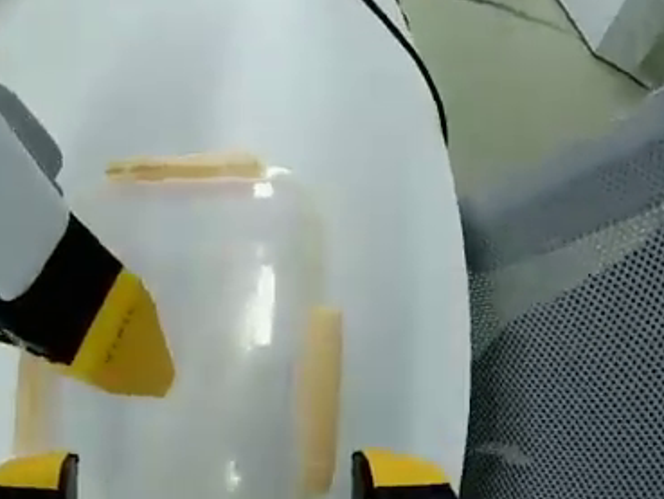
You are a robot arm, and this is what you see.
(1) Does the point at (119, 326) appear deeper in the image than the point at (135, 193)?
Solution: No.
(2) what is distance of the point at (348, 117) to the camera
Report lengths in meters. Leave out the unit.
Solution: 0.244
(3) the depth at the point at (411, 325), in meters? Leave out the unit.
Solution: 0.206
